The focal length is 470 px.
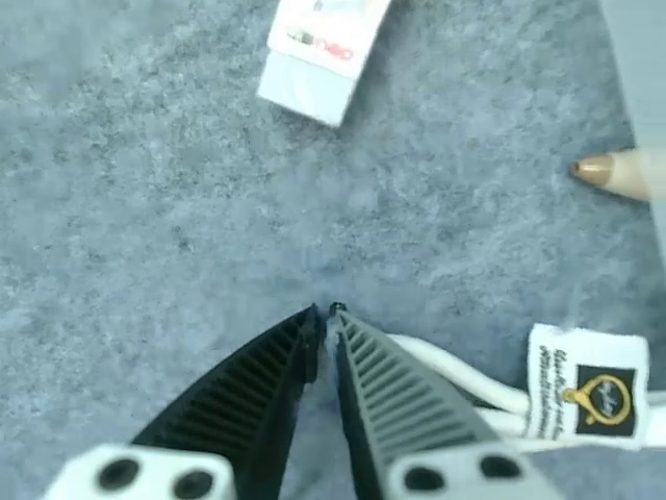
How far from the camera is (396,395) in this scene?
0.308 ft

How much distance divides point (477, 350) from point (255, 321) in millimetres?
59

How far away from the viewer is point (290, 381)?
107 mm

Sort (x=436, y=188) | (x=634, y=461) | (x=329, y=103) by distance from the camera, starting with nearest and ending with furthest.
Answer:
(x=329, y=103) → (x=436, y=188) → (x=634, y=461)

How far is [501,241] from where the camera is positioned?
4.29 inches

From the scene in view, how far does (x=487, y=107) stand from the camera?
0.311 ft

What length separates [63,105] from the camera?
3.83 inches

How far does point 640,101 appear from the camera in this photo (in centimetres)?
9.3

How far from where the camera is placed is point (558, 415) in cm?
11.7

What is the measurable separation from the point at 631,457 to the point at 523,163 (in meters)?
0.106

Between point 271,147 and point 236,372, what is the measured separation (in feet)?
0.161

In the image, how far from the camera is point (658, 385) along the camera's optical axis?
12.8 cm

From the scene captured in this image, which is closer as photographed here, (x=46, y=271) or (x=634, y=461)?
(x=46, y=271)

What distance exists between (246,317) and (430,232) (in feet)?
0.168

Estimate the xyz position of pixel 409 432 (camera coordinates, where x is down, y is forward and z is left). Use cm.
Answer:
(3.2, 8.4, -1.4)

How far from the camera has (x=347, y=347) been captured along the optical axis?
10.9cm

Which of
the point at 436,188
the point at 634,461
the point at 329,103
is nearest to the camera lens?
the point at 329,103

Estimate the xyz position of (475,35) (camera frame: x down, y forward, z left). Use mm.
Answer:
(-40, 89, -27)

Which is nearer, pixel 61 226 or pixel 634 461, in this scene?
pixel 61 226

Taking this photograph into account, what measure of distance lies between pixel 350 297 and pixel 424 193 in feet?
0.105

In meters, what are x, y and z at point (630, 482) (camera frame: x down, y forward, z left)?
(0.074, 0.149, -0.095)
